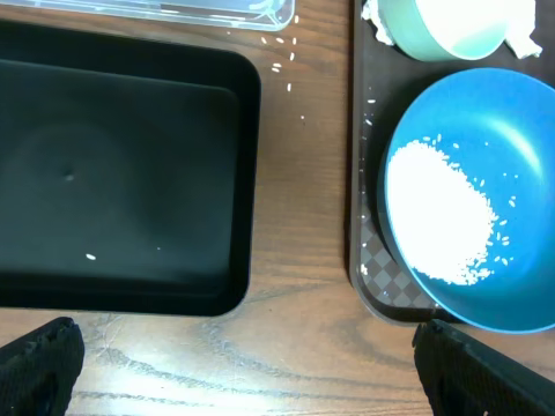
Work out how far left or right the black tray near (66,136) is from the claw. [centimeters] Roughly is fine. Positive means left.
13

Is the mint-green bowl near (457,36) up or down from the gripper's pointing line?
up

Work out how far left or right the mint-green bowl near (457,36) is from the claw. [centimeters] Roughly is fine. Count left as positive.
-19

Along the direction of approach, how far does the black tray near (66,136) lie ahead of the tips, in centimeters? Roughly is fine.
20

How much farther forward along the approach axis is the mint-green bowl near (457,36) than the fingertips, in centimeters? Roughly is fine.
30

